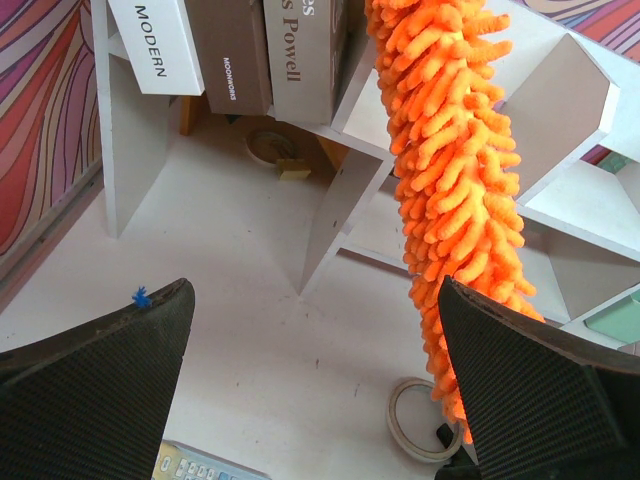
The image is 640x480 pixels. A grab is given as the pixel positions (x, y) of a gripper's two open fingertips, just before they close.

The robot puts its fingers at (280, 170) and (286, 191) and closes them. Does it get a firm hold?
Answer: No

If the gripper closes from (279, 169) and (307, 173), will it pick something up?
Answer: No

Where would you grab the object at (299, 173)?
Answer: [[290, 157], [296, 187]]

